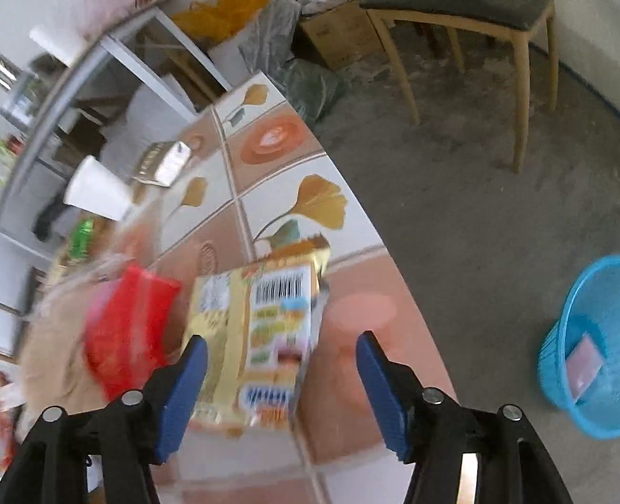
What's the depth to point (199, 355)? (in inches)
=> Close to 3.9 in.
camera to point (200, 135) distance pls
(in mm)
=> 322 mm.
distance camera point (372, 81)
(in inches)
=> About 39.3 in.
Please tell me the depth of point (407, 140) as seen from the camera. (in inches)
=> That's 31.4 in.
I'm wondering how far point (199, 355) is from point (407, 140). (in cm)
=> Roughly 85.8 cm in a straight line.
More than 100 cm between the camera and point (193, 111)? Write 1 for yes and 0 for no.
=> 0
